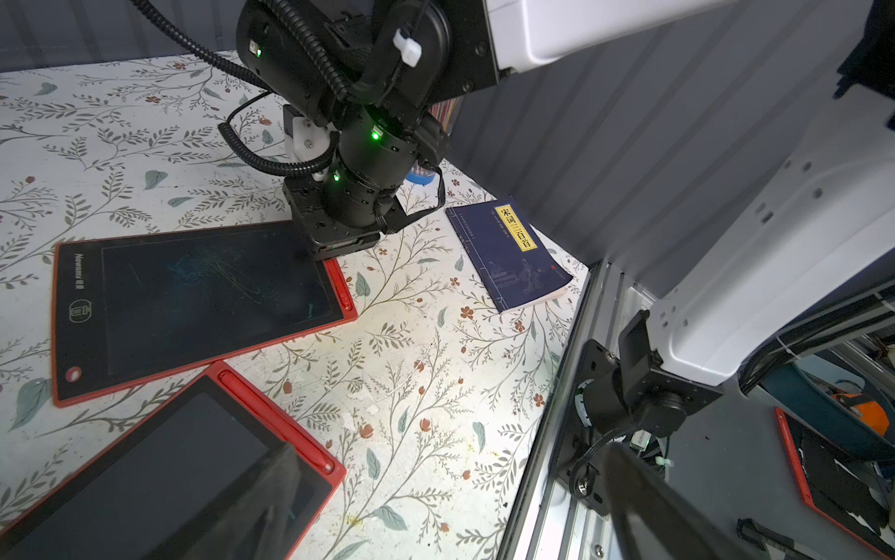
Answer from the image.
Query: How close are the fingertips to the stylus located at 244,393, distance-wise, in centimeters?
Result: 24.2 centimetres
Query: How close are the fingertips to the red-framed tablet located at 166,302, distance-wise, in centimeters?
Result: 31.6 centimetres
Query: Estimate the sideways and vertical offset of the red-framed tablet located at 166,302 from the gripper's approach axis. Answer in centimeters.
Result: left 25.3 centimetres and down 5.7 centimetres
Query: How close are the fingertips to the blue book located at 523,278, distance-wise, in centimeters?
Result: 38.6 centimetres
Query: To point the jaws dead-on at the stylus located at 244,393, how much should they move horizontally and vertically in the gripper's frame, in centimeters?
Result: left 17.0 centimetres and down 11.1 centimetres
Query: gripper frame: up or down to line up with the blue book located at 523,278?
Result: down
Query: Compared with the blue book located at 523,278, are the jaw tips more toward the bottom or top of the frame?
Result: bottom
